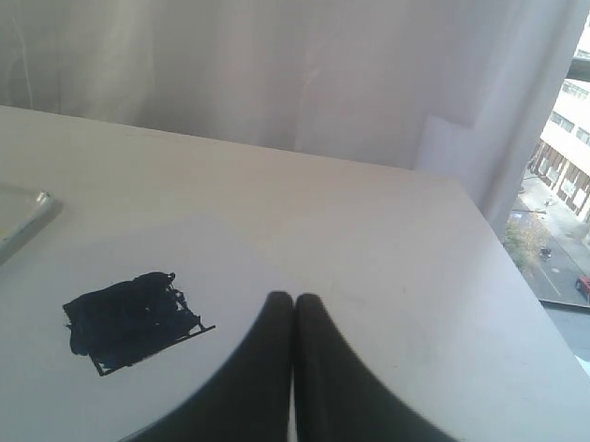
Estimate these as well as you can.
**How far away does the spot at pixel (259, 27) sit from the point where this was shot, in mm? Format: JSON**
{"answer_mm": 717}

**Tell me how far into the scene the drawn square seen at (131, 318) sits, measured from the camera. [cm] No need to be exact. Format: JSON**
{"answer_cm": 39}

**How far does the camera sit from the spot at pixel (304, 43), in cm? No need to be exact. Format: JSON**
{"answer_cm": 72}

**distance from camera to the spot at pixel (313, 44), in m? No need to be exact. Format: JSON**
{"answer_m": 0.72}

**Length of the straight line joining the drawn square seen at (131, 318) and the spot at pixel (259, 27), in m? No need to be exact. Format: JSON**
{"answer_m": 0.51}

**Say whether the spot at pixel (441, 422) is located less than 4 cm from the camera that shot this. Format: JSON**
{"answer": false}

